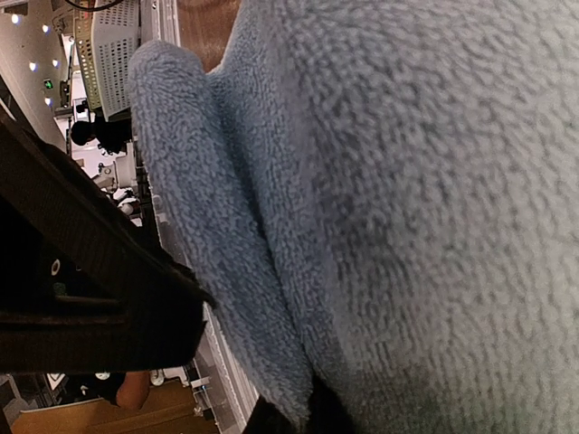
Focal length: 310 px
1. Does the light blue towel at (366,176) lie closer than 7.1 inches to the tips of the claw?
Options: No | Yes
Yes
